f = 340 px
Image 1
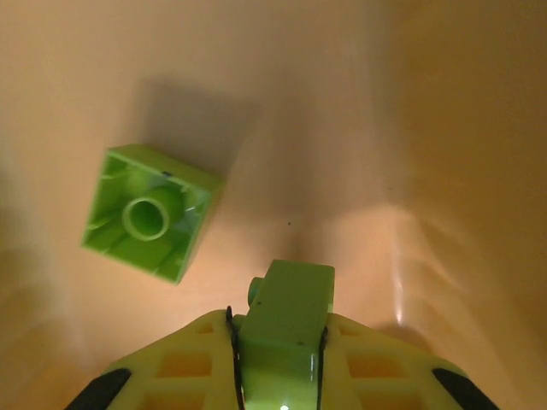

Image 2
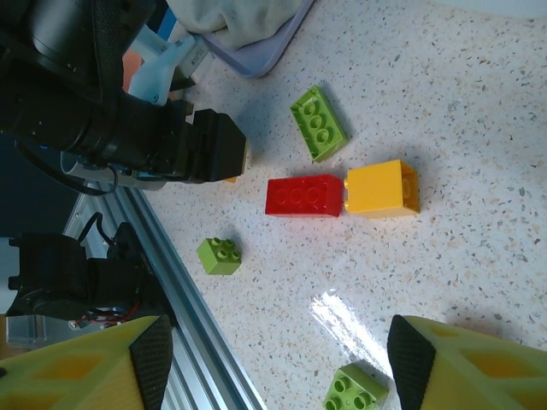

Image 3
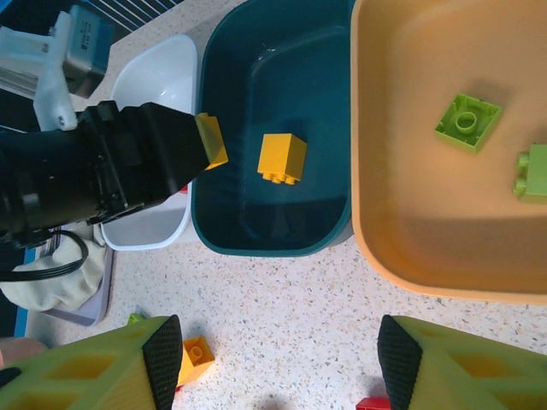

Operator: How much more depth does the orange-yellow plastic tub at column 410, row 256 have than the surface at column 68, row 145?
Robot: Just about 7.4 centimetres.
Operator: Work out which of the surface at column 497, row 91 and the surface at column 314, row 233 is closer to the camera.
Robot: The surface at column 497, row 91 is the nearer one.
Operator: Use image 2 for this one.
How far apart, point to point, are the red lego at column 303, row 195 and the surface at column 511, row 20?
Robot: The distance is about 17.8 centimetres.
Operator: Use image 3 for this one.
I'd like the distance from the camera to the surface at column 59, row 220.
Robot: Close to 18.5 centimetres.
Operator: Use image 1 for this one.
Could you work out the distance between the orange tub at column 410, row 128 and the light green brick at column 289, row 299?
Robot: Best guess: 6.6 centimetres.
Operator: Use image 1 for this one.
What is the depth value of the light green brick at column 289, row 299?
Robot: I'd say 8.5 centimetres.
